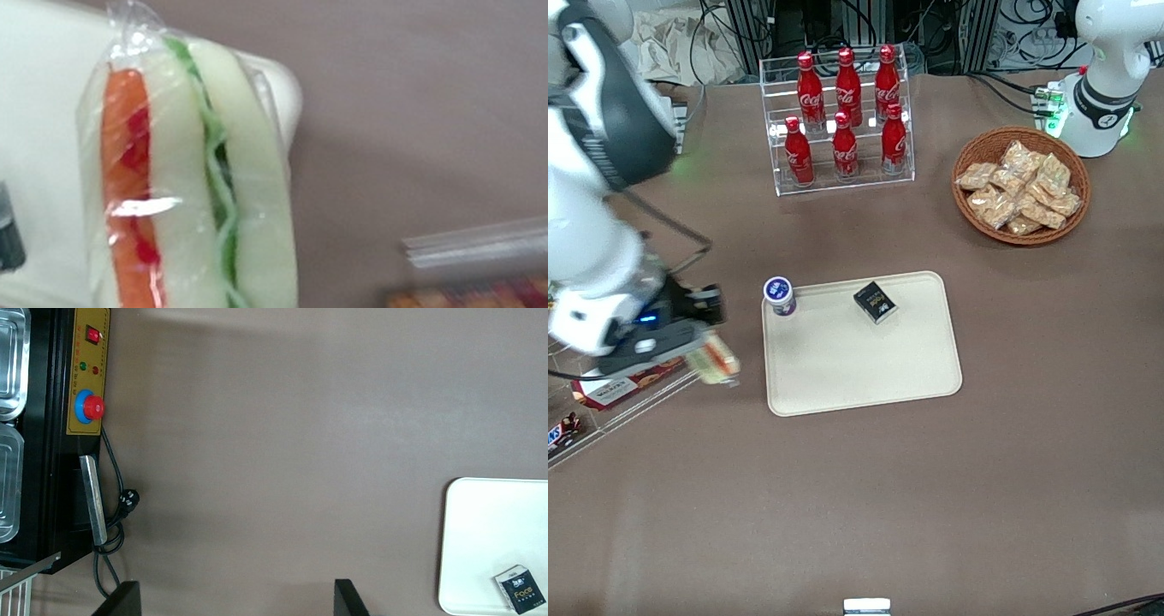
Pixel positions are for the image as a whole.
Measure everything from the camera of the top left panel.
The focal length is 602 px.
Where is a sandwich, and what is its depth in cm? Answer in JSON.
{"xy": [198, 242], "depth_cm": 11.3}
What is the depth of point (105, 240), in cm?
11.4
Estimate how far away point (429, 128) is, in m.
0.461
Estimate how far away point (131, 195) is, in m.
0.116
